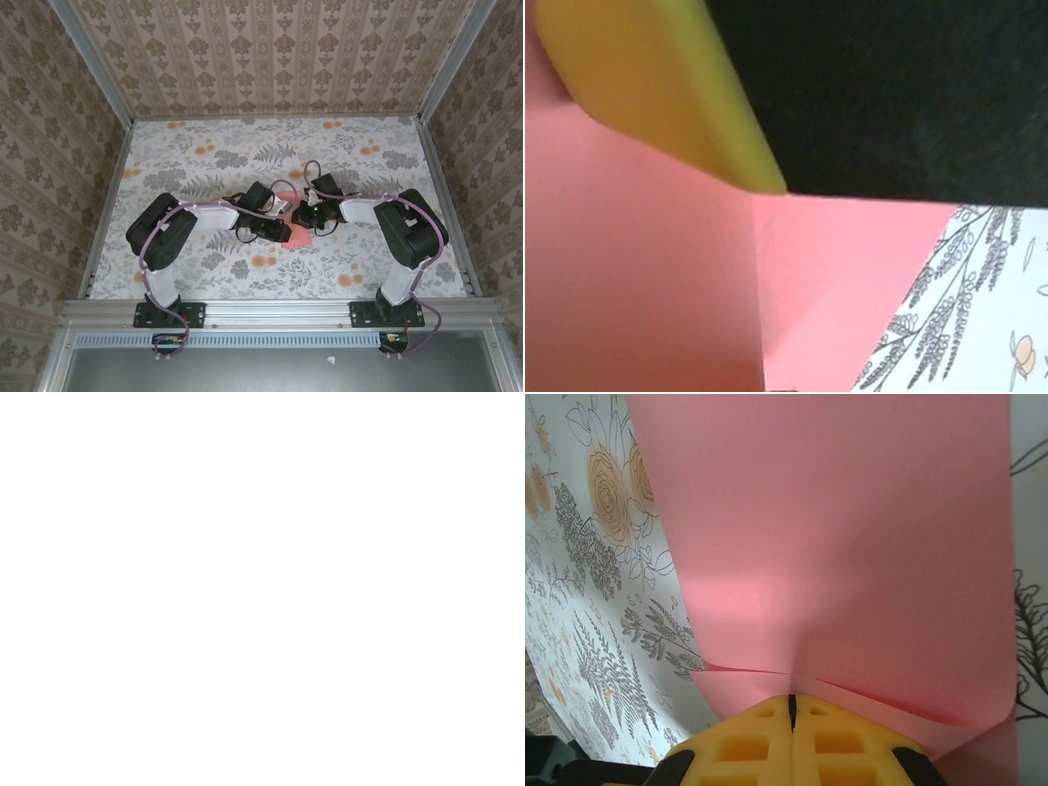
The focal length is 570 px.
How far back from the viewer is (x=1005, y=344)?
0.160 meters

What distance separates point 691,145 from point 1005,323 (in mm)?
128

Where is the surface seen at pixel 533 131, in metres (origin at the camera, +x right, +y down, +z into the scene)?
(-0.035, -0.009, 0.082)

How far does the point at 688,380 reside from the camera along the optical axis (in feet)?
0.323

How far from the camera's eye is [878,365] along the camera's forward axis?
12.7cm

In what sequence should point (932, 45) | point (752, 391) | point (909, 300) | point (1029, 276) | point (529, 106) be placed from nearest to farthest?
point (932, 45) < point (529, 106) < point (752, 391) < point (909, 300) < point (1029, 276)

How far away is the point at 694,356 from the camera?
9.9cm

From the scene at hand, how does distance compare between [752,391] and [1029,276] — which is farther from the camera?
[1029,276]

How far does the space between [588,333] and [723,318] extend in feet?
0.078

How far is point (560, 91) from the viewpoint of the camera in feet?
0.275

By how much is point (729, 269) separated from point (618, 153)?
28 mm

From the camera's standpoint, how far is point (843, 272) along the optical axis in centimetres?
11.9

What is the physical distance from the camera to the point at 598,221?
0.289ft

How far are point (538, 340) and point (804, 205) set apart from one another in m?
0.052

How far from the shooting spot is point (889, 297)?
0.420 ft

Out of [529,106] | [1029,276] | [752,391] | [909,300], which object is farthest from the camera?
[1029,276]

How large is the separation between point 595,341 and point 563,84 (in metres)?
0.039

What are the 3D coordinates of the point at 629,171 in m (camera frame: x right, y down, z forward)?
(-0.024, -0.004, 0.091)

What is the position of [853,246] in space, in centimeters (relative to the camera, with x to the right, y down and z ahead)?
(1.5, 1.1, 12.1)

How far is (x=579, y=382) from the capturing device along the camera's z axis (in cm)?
8.7

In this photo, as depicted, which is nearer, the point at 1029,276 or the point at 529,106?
the point at 529,106

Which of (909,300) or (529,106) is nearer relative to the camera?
(529,106)

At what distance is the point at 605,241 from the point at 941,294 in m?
0.086
